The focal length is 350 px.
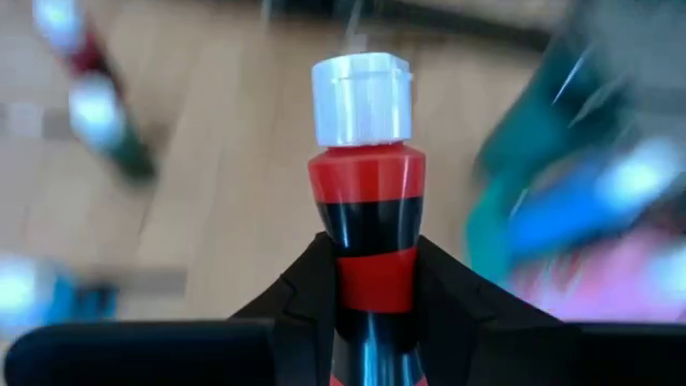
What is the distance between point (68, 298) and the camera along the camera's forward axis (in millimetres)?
258

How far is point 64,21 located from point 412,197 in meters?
0.308

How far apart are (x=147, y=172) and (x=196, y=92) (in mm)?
107

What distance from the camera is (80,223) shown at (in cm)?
28.6

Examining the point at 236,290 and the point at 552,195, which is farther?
the point at 236,290

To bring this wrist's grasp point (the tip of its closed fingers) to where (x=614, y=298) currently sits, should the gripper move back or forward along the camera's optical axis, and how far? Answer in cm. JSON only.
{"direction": "forward", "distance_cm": 10.2}

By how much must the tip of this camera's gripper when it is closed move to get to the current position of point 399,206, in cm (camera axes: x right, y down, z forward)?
(0.4, -1.5, -2.2)

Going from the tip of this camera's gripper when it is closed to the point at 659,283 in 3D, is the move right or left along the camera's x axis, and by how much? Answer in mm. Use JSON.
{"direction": "right", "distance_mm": 170}

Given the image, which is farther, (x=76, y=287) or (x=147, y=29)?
(x=147, y=29)

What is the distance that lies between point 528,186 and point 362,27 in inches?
11.22

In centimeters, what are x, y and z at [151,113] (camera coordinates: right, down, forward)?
(-18.6, -7.6, 34.0)

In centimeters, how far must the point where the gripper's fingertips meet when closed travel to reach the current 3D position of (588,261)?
19.7

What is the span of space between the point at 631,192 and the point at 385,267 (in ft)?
0.692

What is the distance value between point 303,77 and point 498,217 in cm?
25.2

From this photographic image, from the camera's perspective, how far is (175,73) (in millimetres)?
364

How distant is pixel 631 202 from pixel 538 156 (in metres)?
0.099

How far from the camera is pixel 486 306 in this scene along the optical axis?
64mm

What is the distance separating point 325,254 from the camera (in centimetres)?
8.8

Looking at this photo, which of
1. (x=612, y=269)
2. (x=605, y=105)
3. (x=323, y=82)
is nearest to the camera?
(x=323, y=82)

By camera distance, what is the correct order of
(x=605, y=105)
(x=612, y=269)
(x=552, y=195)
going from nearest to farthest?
(x=612, y=269) → (x=552, y=195) → (x=605, y=105)

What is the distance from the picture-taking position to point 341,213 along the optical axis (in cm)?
8.9

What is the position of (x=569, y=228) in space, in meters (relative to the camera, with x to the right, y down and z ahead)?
(0.164, 0.027, 0.248)

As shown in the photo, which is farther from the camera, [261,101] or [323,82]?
[261,101]

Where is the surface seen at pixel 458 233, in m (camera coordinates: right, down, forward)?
(0.117, 0.043, 0.349)

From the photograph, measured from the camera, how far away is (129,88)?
1.135 ft

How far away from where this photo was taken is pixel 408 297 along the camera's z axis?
90 millimetres

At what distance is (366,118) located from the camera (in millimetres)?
87
